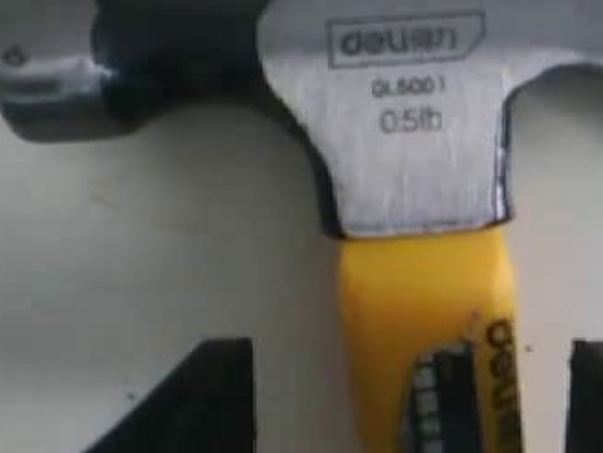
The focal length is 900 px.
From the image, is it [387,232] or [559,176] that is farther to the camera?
[559,176]

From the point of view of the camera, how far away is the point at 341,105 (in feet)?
0.36

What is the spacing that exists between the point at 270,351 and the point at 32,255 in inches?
1.53

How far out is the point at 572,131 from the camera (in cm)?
13.4

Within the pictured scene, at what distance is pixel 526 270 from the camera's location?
5.47 inches

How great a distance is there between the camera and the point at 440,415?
12.1 cm

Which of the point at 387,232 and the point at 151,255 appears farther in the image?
the point at 151,255

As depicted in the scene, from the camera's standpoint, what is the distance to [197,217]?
141 millimetres

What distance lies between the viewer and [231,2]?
4.40 inches

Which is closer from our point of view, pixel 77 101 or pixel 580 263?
pixel 77 101

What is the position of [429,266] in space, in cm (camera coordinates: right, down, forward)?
(1.7, 0.5, 11.7)

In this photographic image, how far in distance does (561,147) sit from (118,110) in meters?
0.07

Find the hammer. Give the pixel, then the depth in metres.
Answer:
[433,131], 0.111 metres

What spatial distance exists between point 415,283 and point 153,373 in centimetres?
4.9

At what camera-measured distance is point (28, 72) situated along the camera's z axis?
4.47 inches

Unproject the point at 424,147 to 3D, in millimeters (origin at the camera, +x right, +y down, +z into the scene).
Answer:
(15, -10, 112)

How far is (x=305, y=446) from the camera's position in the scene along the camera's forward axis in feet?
0.48

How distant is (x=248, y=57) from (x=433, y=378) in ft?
0.16
